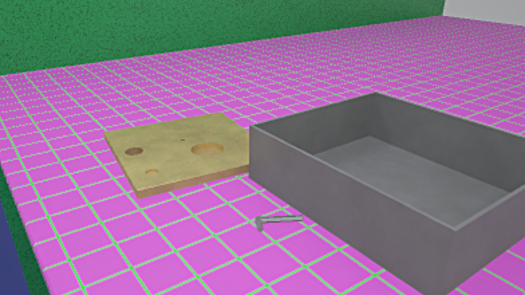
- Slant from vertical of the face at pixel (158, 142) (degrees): 90
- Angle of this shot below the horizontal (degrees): 25
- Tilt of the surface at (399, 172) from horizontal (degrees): 0
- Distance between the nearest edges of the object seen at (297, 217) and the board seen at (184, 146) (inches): 4
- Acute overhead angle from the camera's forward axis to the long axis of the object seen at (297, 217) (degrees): 82
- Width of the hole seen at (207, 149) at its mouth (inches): 2
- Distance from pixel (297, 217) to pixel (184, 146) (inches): 9
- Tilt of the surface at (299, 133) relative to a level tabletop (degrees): 90
